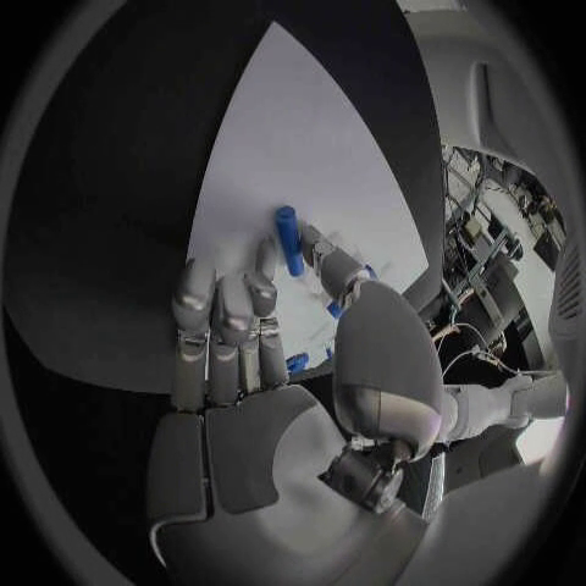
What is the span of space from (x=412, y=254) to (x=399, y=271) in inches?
1.22

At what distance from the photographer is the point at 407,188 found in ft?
0.419

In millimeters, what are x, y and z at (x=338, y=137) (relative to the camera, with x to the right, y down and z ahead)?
(33, -81, 86)

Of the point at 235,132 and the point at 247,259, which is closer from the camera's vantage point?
the point at 235,132

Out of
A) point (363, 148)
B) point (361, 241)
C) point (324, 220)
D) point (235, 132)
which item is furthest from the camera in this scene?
point (361, 241)

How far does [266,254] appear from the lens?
0.393ft

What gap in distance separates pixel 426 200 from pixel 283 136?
0.611ft

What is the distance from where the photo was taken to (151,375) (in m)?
0.231

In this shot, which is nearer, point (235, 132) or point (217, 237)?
point (235, 132)

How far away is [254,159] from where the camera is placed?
0.274 ft

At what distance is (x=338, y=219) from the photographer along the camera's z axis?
13.2cm

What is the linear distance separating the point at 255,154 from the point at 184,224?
63 mm

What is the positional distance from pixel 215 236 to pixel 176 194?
0.037 meters

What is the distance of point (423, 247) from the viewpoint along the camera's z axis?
21.4cm

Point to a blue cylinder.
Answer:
(288, 238)

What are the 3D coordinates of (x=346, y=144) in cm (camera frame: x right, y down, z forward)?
(3.9, -8.0, 9.0)

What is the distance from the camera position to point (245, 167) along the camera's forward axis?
0.085 meters

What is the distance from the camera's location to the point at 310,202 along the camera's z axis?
0.374 ft
